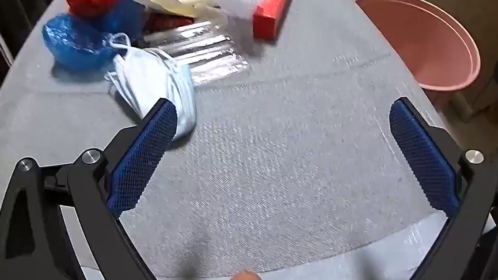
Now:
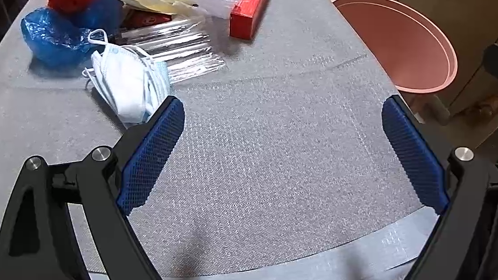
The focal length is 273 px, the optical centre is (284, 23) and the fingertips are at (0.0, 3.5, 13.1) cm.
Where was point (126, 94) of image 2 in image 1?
[150, 97]
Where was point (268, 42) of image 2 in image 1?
[292, 42]
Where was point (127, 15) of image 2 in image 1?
[149, 19]
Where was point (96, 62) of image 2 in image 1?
[119, 66]
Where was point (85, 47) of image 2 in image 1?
[107, 51]
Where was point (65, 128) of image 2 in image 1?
[88, 132]
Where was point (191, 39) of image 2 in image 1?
[215, 42]
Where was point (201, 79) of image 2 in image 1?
[225, 81]
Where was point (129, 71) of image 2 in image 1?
[152, 74]
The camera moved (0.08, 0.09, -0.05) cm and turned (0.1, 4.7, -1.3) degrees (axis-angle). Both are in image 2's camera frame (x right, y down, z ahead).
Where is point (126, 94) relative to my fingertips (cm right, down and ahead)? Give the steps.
Same point in image 1: (150, 97)
Lens distortion: too large to triangulate
Estimated depth ≈ 17.7 cm
Right of the camera ≈ -12.0 cm
Down from the camera ≈ 5.4 cm
Offset = (right, down, depth) - fingertips = (-12.0, 5.4, 17.7) - (0.0, 3.5, 13.1) = (-12.0, 1.9, 4.6) cm
Would closing now pinch that exact spot? no
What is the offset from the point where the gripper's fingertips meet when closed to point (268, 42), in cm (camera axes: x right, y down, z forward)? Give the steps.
Same point in image 1: (292, 42)
Lens distortion: small
Without the rotation = (292, 42) rotated by (-0.1, -4.7, 1.3) degrees = (269, 42)
Disparity in x = 269 - 268 = 1 px, too small to triangulate
Estimated depth ≈ 31.0 cm
Right of the camera = (x - centre x) · depth / focal length = (268 - 284) · 31.0 / 273 = -1.8 cm
Down from the camera = (y - centre y) · depth / focal length = (42 - 23) · 31.0 / 273 = 2.2 cm
Offset = (right, down, depth) - fingertips = (-1.8, 2.2, 31.0) - (0.0, 3.5, 13.1) = (-1.8, -1.3, 17.9) cm
Would closing now pinch that exact spot? no
